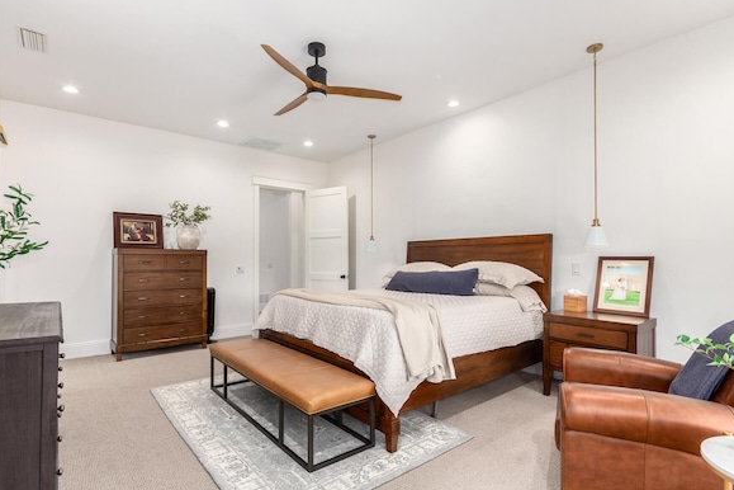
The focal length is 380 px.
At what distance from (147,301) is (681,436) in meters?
4.76

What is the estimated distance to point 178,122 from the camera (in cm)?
467

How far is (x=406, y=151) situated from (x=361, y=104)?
1188mm

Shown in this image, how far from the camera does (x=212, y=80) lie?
11.7 feet

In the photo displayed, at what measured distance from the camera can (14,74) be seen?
3425 mm

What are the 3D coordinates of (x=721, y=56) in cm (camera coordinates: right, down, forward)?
(257, -136, 279)

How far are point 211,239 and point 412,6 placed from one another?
4023 mm

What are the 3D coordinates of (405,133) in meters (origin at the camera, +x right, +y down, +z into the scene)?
(0.52, -1.52, 5.20)

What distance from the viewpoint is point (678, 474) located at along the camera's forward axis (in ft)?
4.66

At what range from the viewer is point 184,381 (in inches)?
135

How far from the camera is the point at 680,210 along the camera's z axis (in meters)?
2.93

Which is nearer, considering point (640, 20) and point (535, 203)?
point (640, 20)

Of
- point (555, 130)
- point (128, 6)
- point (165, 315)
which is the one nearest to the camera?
point (128, 6)

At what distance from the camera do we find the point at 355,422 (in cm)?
263

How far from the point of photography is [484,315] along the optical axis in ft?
9.52

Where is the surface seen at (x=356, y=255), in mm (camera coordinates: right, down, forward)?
(-165, 176, 5953)

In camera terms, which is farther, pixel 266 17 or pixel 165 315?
pixel 165 315

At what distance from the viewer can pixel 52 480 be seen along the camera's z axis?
119 centimetres

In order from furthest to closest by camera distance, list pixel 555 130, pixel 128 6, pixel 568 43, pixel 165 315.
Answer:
pixel 165 315
pixel 555 130
pixel 568 43
pixel 128 6

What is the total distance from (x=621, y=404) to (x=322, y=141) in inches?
189

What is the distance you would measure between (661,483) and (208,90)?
4.37 metres

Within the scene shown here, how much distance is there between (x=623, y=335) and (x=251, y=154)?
514 centimetres
